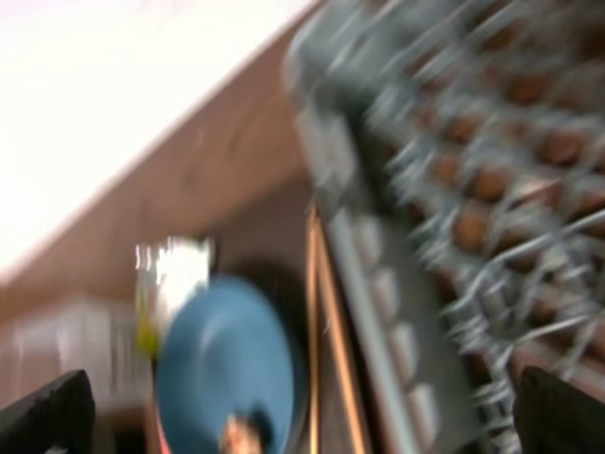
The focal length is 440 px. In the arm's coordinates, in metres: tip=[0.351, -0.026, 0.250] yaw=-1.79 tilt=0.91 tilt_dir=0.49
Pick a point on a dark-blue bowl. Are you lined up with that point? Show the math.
Dark-blue bowl: at (231, 371)
Spot straight below the gripper: (559, 363)
Gap right in the picture ≈ -0.321 m
Gap up in the picture ≈ -0.020 m
Picture right, in the arm's axes = (cos(yaw), sin(yaw)) = (cos(-1.79), sin(-1.79)) = (-0.217, -0.976)
Picture up, in the arm's axes = (-sin(yaw), cos(yaw)) = (0.976, -0.217)
Move = gap right * picture right + gap up * picture up = -0.321 * (-0.217, -0.976) + (-0.020) * (0.976, -0.217) = (0.050, 0.318) m
Goal = tip + move = (0.351, -0.026) + (0.050, 0.318) = (0.401, 0.292) m
Distance to move = sqrt(0.050^2 + 0.318^2) = 0.322 m
Lined up (within 0.02 m)? 0.322 >= 0.02, so no
